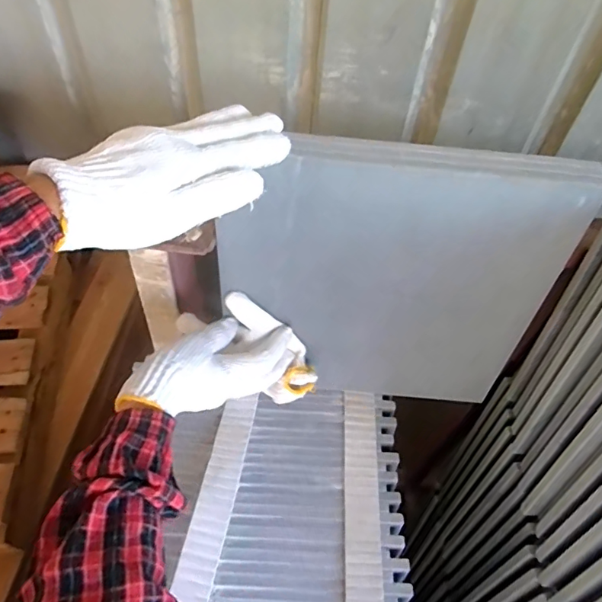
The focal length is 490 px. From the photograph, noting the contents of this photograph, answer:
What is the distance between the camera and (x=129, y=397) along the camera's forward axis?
40.0cm

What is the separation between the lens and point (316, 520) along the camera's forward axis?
1.651 ft

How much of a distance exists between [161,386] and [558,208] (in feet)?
1.15

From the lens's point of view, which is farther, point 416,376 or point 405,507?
point 405,507

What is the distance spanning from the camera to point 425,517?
86.8 cm

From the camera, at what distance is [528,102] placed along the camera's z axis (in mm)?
775

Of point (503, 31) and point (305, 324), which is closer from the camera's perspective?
point (305, 324)

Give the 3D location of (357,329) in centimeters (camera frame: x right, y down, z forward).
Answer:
(5.8, 2.9, 50.0)

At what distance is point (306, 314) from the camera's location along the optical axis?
1.601ft

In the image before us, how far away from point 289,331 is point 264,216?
139 millimetres

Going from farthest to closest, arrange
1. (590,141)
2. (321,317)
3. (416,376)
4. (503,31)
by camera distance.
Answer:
(590,141)
(503,31)
(416,376)
(321,317)

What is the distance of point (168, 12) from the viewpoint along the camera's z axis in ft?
2.51

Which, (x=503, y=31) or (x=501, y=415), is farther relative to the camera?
(x=503, y=31)

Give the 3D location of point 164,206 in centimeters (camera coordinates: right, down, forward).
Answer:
(-8.6, -5.9, 30.7)

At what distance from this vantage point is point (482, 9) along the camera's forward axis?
2.249ft

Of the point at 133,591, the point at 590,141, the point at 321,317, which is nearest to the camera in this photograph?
the point at 133,591

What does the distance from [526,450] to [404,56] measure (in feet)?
1.93

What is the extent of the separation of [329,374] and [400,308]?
0.13m

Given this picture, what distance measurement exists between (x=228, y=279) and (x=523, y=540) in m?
0.42

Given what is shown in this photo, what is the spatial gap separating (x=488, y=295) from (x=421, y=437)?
0.67m

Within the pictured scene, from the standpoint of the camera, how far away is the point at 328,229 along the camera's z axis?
0.41m

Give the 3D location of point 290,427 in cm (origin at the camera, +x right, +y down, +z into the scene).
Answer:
(-1.2, 14.5, 56.2)

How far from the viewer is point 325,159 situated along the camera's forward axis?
36.5 cm
